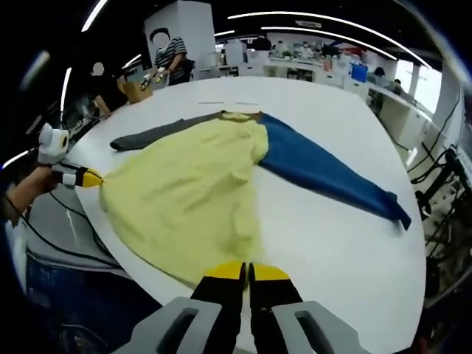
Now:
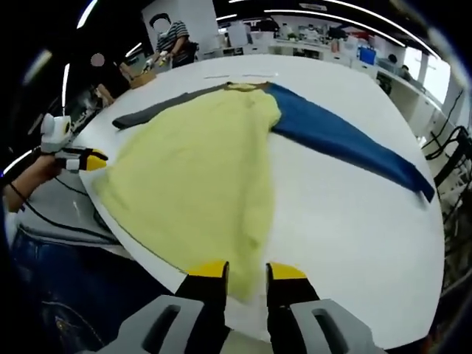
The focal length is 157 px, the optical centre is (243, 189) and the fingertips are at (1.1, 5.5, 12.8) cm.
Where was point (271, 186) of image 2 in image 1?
[258, 217]
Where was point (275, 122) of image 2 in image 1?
[263, 156]
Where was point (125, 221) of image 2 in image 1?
[124, 236]
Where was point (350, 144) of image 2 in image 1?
[332, 179]
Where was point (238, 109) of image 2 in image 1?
[230, 141]
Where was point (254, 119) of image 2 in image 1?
[245, 152]
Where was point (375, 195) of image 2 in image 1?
[351, 227]
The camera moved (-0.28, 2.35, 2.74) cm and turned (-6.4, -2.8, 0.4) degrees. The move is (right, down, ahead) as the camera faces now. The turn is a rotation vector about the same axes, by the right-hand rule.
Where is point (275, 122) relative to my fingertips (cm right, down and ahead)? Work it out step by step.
Same point in image 1: (263, 156)
Lens distortion: too large to triangulate
Depth ≈ 23.1 cm
Right of the camera ≈ 5.2 cm
Down from the camera ≈ -10.6 cm
From the fingertips = (right, down, depth) - fingertips = (5.2, -10.6, 23.1) - (1.1, 5.5, 12.8) = (4.1, -16.1, 10.3) cm
Is that point where the fingertips would close? no
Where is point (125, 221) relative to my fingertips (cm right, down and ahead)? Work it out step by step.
Same point in image 1: (124, 236)
Lens distortion: too large to triangulate
Depth ≈ 17.3 cm
Right of the camera ≈ -16.7 cm
Down from the camera ≈ 4.6 cm
From the fingertips = (right, down, depth) - fingertips = (-16.7, 4.6, 17.3) - (1.1, 5.5, 12.8) = (-17.8, -0.9, 4.5) cm
Is that point where the fingertips would close? no
